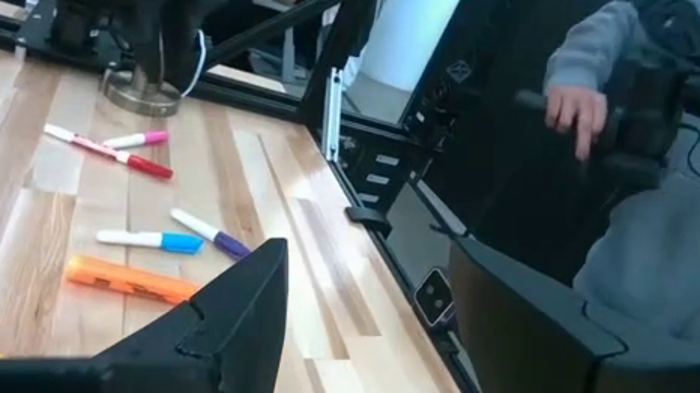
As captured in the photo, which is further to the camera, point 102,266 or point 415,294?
point 415,294

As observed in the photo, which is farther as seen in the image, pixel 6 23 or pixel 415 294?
pixel 6 23

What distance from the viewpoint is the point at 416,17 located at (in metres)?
3.50

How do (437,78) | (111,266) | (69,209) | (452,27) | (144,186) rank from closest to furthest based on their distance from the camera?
(111,266)
(69,209)
(144,186)
(437,78)
(452,27)

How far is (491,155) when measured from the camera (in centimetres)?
262.5

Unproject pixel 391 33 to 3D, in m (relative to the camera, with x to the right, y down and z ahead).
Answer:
(0.301, -1.202, 3.559)

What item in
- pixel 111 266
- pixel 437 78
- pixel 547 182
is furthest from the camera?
pixel 547 182

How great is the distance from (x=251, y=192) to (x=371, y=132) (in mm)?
348

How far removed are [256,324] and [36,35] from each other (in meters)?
0.71

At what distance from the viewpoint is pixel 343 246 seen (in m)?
0.55

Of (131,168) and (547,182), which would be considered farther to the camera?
(547,182)

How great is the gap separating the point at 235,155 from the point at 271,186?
0.07 m

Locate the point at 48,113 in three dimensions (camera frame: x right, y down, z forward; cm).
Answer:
(-33.1, -9.2, 51.4)

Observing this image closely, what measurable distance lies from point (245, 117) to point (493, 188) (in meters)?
2.08

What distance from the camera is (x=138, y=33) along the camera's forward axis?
0.35 m

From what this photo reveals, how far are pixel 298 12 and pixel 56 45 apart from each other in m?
0.33

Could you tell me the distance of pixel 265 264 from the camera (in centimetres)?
8.9

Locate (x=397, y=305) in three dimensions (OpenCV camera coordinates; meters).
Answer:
(0.047, 0.109, 0.497)

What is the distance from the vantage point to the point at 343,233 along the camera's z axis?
573mm

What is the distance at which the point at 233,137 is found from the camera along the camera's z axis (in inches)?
25.85

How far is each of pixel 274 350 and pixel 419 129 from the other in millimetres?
851

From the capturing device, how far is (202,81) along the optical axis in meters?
0.73

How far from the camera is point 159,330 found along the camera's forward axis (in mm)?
64
